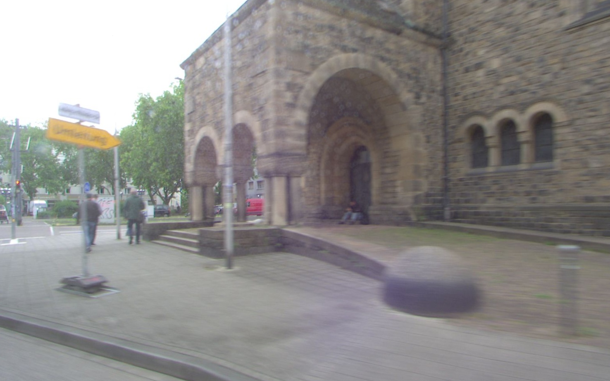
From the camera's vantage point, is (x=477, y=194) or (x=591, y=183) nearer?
(x=591, y=183)

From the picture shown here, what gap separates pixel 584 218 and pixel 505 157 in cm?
309

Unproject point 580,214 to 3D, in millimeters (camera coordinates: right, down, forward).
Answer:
(7402, 624, 11122)

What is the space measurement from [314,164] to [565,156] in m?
9.57

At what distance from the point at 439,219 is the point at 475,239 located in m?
3.36

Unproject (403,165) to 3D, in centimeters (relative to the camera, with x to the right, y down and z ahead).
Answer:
(337, -83, 1411)

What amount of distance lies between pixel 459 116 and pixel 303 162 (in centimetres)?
654

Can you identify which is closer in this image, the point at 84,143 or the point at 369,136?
the point at 84,143

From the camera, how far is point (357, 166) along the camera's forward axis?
686 inches

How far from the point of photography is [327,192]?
17.7 metres

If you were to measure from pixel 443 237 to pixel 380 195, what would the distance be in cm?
406

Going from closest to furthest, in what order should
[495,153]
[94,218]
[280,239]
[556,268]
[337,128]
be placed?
[556,268]
[280,239]
[94,218]
[495,153]
[337,128]

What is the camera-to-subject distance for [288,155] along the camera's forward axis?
424 inches

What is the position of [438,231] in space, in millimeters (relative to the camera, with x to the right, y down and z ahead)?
(4130, 1225, 12662)

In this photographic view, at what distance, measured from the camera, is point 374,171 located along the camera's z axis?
1527 cm

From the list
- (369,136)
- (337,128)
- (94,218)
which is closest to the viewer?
(94,218)

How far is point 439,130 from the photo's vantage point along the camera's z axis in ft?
47.7

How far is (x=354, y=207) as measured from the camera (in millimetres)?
15863

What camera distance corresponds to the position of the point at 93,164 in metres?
77.7

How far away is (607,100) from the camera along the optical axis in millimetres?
10857

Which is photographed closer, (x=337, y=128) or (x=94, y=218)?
(x=94, y=218)

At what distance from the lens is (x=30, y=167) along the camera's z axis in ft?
231

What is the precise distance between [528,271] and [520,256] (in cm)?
154
